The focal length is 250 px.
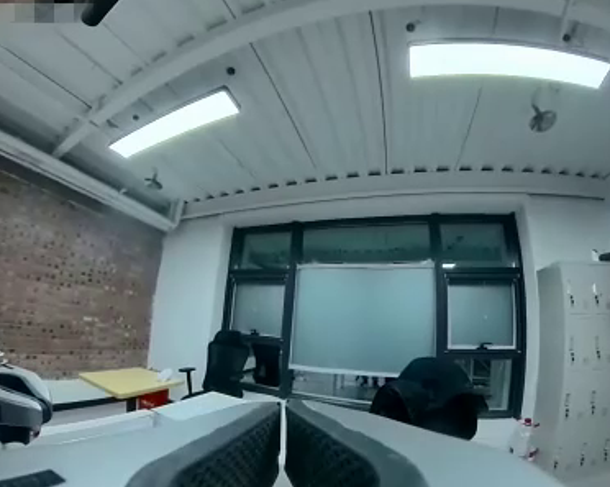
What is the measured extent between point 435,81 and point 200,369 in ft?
12.55

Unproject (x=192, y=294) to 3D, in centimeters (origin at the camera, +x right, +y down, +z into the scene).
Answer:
(-156.0, 68.0, 317.7)

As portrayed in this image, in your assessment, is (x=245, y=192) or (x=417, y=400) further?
(x=245, y=192)

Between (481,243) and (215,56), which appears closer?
(215,56)

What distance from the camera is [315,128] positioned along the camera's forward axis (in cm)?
220.6

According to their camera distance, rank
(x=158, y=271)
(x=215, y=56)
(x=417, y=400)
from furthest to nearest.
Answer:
(x=158, y=271)
(x=215, y=56)
(x=417, y=400)

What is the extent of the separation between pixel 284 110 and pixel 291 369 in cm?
279.2

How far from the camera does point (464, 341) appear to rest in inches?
92.33

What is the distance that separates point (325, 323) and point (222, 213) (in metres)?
2.08

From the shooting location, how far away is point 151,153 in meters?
2.43

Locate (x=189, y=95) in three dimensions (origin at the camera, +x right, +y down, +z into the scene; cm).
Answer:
(-90.1, -123.0, 179.3)

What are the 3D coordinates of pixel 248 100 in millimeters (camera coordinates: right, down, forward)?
(-435, -1172, 1898)

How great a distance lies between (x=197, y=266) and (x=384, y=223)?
2589mm

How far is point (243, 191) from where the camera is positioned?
3274 millimetres

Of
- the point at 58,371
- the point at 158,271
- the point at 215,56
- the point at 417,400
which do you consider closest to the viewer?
the point at 417,400

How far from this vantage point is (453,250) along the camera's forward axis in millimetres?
2756

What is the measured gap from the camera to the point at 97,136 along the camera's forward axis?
2.04m

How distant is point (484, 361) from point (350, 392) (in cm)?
157.7

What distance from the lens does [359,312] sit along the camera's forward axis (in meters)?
2.82

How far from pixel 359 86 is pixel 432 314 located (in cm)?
233.7

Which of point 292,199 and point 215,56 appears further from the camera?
point 292,199

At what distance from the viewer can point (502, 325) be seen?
7.483ft

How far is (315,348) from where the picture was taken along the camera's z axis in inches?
110.66
